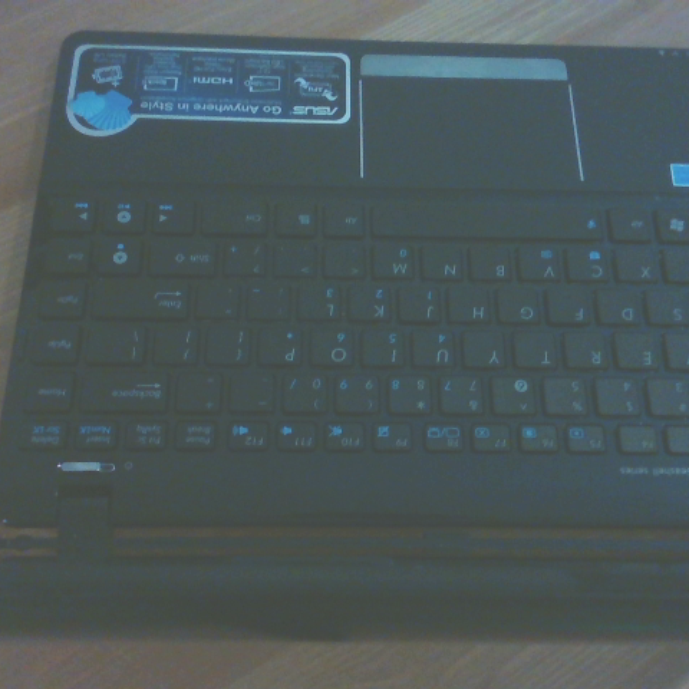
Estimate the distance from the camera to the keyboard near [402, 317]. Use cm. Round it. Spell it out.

Thirty centimetres

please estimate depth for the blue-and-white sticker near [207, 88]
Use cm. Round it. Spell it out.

Thirty-three centimetres

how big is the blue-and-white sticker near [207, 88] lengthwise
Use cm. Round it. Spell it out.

Eleven centimetres

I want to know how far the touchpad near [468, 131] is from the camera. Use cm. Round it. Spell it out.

Thirty-three centimetres

